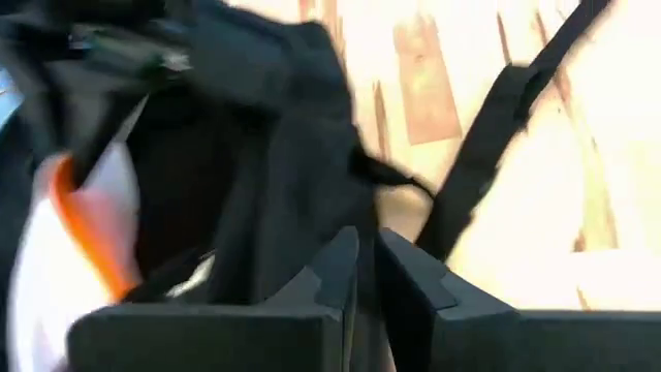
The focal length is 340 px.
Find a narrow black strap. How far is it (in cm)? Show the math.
Position in the image: (522, 82)
Endpoints: (483, 104), (522, 128)
Size in pixels = √((522 - 483)² + (128 - 104)²) = 46 px
Physical size ≈ 3.8 cm
Distance = focal length · physical size / size in pixels = 340 · 3.8 / 46 = 28.1 cm
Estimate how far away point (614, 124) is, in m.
0.259
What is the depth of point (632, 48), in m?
0.282
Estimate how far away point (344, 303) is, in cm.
6.2
